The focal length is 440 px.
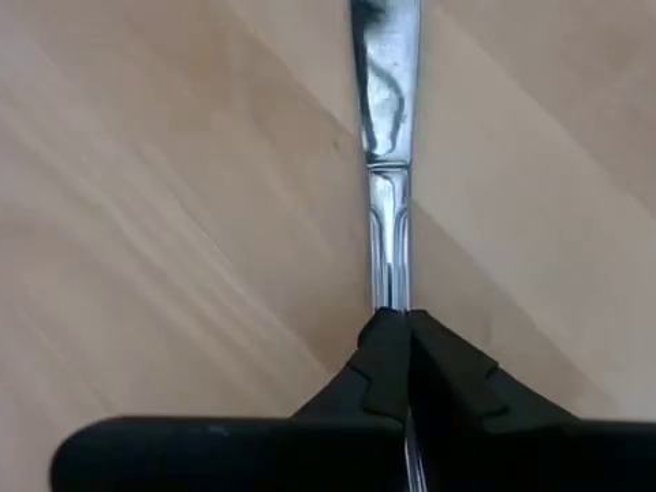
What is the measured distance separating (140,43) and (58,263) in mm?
62

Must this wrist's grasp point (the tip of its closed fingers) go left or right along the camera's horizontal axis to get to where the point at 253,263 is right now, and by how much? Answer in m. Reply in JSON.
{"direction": "left", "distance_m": 0.038}

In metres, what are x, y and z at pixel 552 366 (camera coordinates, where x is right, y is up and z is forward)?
(0.057, -0.031, 0.107)

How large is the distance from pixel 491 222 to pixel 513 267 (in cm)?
1.3

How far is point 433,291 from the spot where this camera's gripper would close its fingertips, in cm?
1.1

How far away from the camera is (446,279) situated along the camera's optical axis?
111 millimetres

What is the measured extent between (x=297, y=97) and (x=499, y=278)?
72 mm

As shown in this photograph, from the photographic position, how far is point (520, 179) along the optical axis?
114mm

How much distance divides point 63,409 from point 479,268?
108mm

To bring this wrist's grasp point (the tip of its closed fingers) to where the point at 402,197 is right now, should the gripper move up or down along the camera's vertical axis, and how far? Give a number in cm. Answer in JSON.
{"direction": "up", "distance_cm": 3.1}

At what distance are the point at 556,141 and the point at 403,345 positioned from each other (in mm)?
76

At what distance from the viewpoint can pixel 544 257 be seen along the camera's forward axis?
111 mm

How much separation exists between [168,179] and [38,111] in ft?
0.129

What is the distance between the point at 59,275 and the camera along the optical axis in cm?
11.5

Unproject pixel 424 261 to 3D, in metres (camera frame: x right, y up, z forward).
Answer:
(0.025, -0.004, 0.112)

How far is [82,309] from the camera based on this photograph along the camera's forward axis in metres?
0.113

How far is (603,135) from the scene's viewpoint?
11.5 centimetres

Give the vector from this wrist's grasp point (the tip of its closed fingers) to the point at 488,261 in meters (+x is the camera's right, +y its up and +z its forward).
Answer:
(0.022, 0.015, 0.004)

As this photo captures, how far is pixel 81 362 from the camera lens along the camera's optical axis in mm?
111

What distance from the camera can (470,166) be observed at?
0.115 meters

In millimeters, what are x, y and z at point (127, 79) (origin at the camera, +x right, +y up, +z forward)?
(-53, 44, 122)

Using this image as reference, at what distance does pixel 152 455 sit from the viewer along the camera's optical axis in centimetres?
3.5
